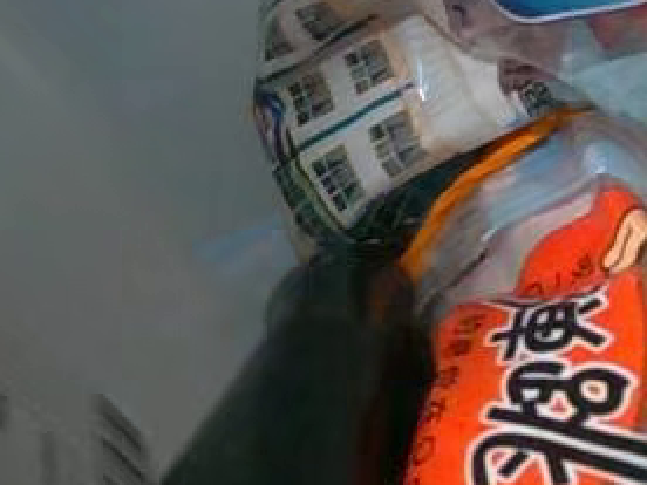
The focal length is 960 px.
From the camera, how far is the spot at pixel (570, 406)?
a. 6.3 cm
b. 10.0 cm
-> a. 6.3 cm
how about the spot at pixel (425, 446), is it farther than 9 cm from the camera
a. Yes
b. No
-> b. No
What is the direct line distance between the spot at pixel (416, 33) and the spot at pixel (319, 123)?
-> 1.4 cm
The spot at pixel (425, 446) to the spot at pixel (570, 406), how far?
-> 1.1 cm
Find how much deeper the spot at pixel (319, 123) is than the spot at pixel (624, 230) in this image.
a. 4.5 cm
b. 2.5 cm
-> b. 2.5 cm
Please give distance of the spot at pixel (427, 240) from the spot at pixel (624, 230).
-> 2.0 cm
